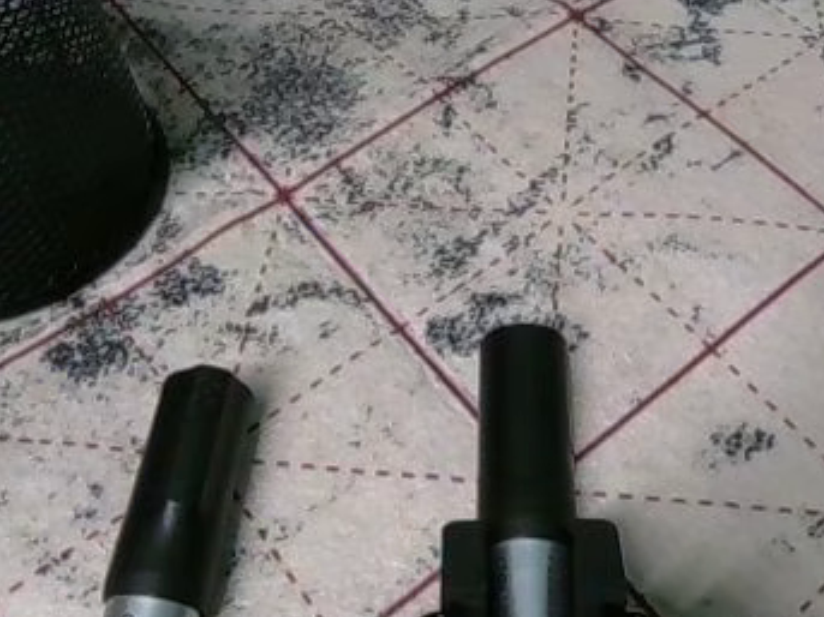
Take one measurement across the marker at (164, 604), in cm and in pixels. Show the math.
Real size ≈ 1.9 cm
Edges: (105, 590), (208, 615)
Size in pixels = sqrt((208 - 105)^2 + (615 - 590)^2) = 106 px
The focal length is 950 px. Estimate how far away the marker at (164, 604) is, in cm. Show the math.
Depth = focal length * real size / size in pixels = 950 * 1.9 / 106 = 17.0 cm
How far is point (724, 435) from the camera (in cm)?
20.1
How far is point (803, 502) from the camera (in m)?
0.191
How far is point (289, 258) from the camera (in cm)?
23.1
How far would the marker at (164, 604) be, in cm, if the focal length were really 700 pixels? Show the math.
Depth = focal length * real size / size in pixels = 700 * 1.9 / 106 = 12.5 cm
